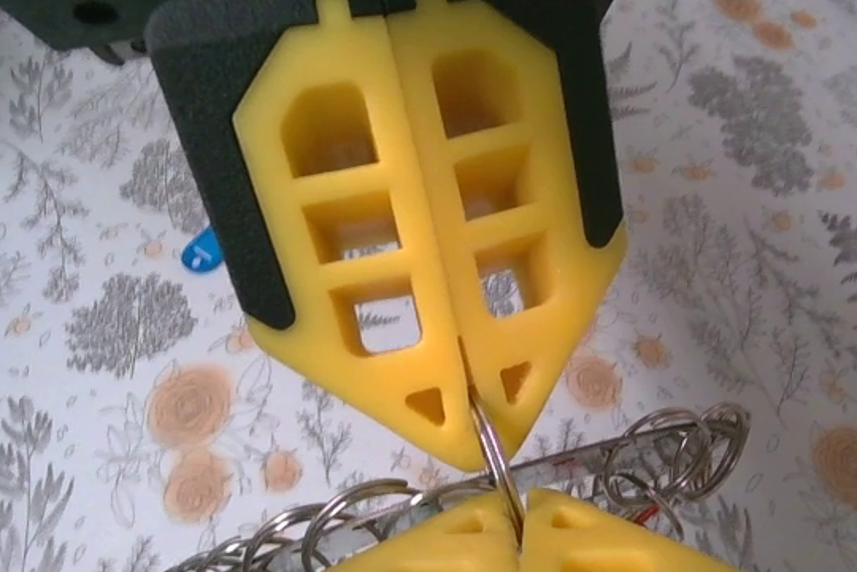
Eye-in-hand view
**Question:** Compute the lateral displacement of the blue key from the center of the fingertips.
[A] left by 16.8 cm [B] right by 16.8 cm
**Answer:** A

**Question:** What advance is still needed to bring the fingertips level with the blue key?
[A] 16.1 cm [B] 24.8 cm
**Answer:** B

